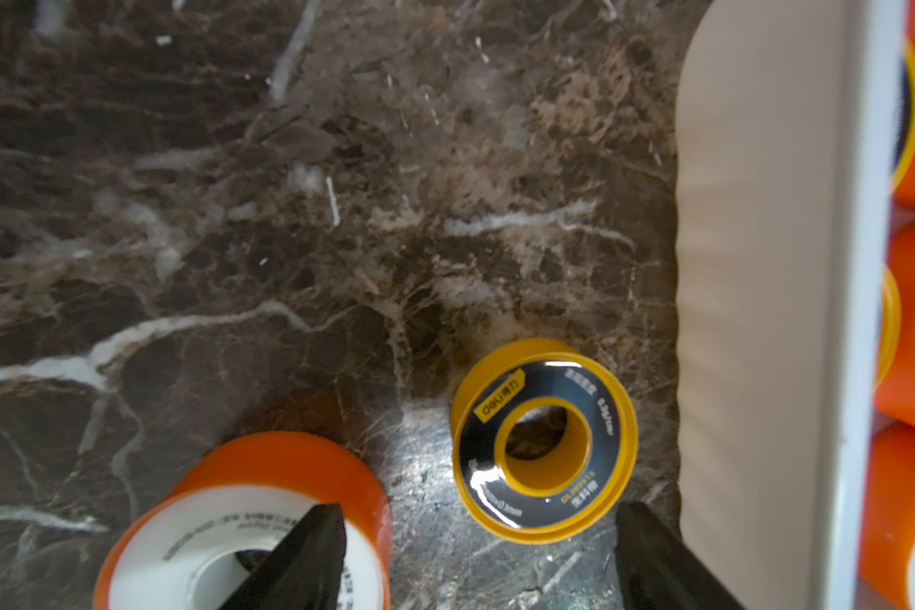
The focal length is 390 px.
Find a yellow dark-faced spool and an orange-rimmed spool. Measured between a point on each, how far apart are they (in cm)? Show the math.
Yellow dark-faced spool: pixel (537, 500), depth ≈ 11.5 cm
Orange-rimmed spool: pixel (172, 569), depth ≈ 9.8 cm
Offset in the image plane ≈ 9.6 cm
Depth offset = 11.5 - 9.8 = 1.7 cm
Straight-line distance = sqrt(offset in the image plane^2 + depth offset^2) = sqrt(9.6^2 + 1.7^2) = 9.7 cm
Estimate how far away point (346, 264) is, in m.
0.113
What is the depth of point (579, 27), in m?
0.111
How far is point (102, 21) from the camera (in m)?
0.095
